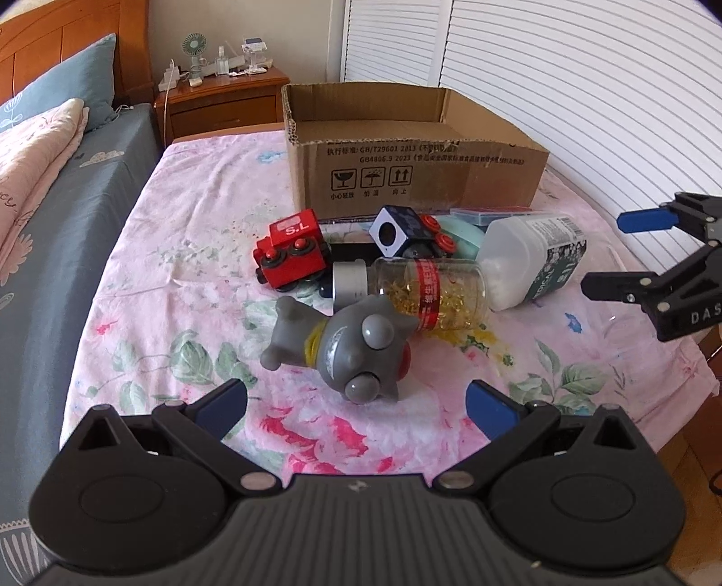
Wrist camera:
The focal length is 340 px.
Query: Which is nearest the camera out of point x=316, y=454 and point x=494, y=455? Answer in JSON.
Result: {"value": "point x=494, y=455"}
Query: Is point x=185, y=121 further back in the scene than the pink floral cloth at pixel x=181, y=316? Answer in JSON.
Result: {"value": true}
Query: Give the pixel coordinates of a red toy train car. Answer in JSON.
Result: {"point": [291, 253]}
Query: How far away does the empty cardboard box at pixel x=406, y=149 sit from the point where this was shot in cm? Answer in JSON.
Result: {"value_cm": 24.7}
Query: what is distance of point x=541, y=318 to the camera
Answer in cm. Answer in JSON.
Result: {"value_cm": 23.3}
